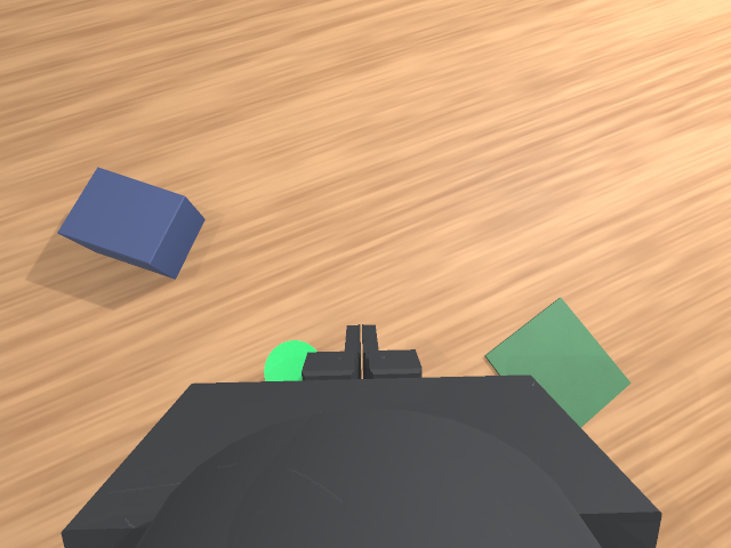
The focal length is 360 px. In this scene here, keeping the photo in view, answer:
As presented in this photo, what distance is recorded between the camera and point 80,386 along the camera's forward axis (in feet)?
0.644

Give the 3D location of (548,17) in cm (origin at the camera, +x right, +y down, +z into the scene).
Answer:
(14.6, -20.4, 29.0)

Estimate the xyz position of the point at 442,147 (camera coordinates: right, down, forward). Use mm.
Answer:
(53, -87, 251)

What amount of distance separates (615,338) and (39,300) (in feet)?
1.114

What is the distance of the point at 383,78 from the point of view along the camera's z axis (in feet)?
0.865

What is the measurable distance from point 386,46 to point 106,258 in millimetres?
240

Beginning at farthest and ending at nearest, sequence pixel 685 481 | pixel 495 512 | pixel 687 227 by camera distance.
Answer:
pixel 687 227 > pixel 685 481 > pixel 495 512

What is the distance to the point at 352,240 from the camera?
0.229 meters

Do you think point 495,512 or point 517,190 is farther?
point 517,190

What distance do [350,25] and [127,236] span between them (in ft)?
0.719

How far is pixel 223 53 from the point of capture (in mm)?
260

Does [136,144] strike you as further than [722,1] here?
No

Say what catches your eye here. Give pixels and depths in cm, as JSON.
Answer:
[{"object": "cylinder", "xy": [287, 361], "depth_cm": 15.1}, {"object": "block", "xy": [134, 223], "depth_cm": 19.0}, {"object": "tile", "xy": [562, 362], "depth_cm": 21.5}]

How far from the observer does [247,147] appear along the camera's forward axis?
241 millimetres

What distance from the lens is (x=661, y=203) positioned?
9.90 inches

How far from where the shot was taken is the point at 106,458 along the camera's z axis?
188 millimetres

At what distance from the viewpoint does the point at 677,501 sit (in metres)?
0.201

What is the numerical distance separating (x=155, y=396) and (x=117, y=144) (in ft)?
0.532
